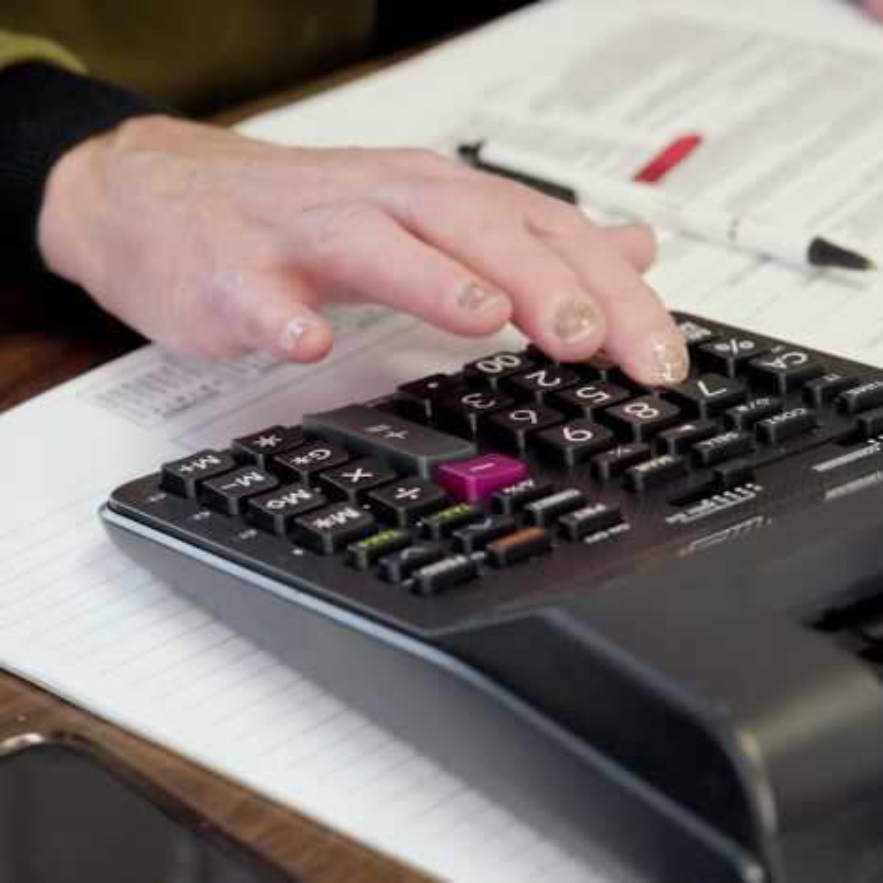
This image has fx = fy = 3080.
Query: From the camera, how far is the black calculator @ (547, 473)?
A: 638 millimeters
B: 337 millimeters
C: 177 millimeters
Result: A: 638 millimeters
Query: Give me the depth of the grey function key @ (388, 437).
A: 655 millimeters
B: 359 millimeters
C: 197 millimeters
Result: A: 655 millimeters
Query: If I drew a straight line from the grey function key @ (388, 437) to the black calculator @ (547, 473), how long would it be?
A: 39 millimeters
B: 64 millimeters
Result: A: 39 millimeters
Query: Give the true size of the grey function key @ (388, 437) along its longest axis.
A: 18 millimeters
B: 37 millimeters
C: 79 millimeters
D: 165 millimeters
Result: B: 37 millimeters
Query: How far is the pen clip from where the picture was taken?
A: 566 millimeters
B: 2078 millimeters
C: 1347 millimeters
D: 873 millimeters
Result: D: 873 millimeters
